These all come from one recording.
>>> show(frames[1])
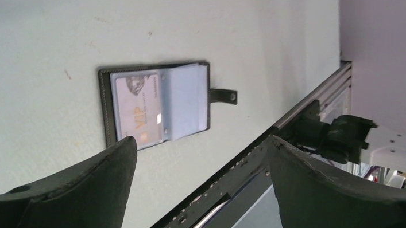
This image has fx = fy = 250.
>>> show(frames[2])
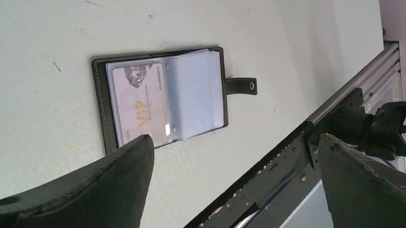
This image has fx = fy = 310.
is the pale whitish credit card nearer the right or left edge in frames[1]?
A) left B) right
A
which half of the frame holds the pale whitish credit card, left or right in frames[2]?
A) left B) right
A
